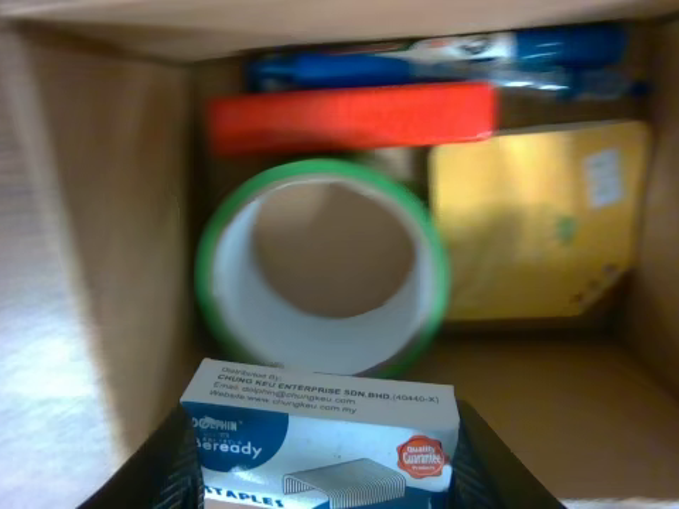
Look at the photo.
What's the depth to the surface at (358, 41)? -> The camera is 16.3 centimetres from the surface at (358, 41).
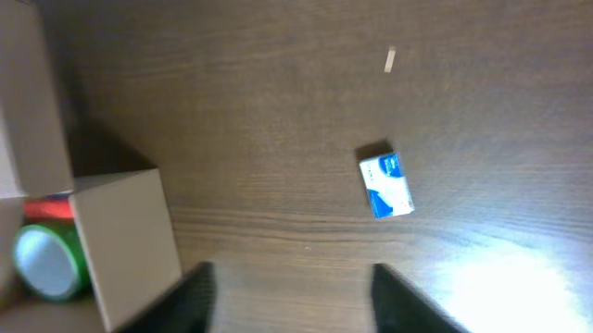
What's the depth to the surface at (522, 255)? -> The camera is 25.0 centimetres from the surface at (522, 255).
